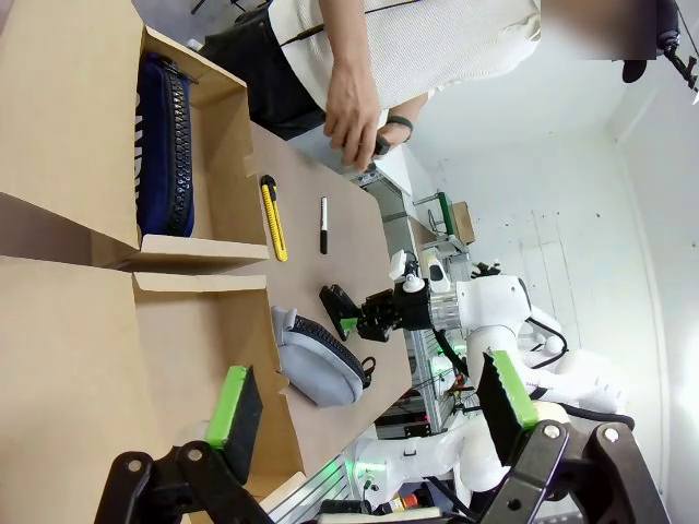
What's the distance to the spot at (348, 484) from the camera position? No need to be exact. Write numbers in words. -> Ninety-three centimetres
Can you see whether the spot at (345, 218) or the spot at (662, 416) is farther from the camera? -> The spot at (662, 416)
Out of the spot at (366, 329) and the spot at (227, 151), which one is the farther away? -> The spot at (366, 329)
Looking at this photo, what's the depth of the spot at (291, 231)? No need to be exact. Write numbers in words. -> Seventy centimetres
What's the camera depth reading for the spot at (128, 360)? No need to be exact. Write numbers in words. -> Twenty-four centimetres
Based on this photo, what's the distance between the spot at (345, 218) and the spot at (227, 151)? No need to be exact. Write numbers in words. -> Forty-nine centimetres
